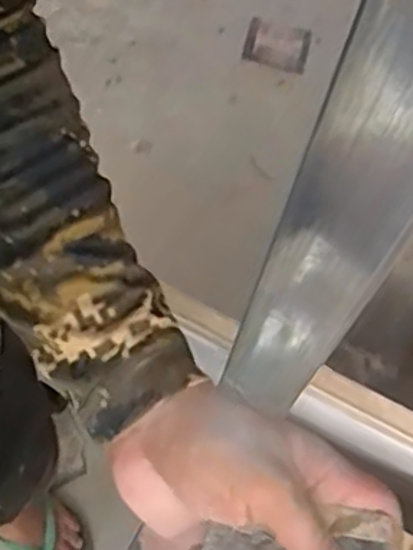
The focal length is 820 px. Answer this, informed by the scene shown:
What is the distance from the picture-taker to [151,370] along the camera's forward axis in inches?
14.80

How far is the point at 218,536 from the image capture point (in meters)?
0.38

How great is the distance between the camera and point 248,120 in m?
1.58

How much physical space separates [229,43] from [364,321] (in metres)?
0.66

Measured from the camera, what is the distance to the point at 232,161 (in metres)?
1.55

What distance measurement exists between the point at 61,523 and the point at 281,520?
992mm

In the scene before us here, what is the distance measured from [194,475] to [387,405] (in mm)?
317

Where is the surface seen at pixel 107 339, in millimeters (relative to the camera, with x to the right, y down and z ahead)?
(-46, 30, 378)

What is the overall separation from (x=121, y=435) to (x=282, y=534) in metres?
0.09

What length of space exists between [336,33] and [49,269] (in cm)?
139.7

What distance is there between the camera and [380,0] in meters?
0.23

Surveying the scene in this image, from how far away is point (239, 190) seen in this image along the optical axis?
60.55 inches

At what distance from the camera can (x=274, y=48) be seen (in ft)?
5.44

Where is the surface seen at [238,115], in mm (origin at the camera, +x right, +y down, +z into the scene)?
(59, -300, 1575)

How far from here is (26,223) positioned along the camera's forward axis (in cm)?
38.7

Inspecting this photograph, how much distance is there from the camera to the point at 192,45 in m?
1.60

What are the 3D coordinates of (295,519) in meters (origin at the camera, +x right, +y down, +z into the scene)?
(0.038, 0.105, 0.351)

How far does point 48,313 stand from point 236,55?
4.517 feet
